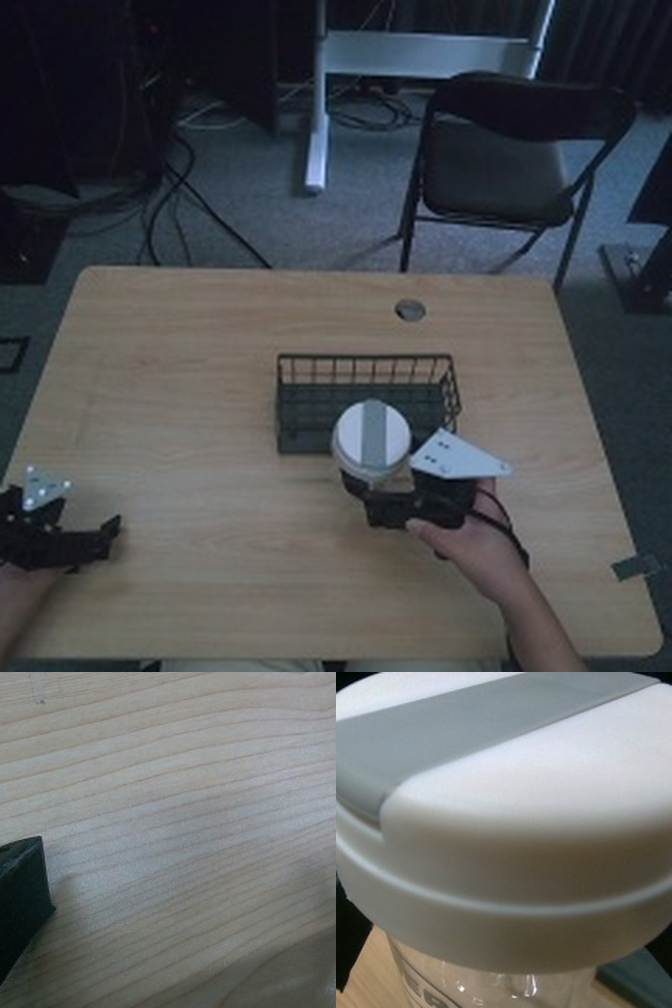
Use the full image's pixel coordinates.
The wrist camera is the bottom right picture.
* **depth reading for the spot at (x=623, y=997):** 198 millimetres.
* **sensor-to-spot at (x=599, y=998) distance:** 199 millimetres.
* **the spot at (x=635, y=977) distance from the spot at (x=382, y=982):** 153 millimetres.
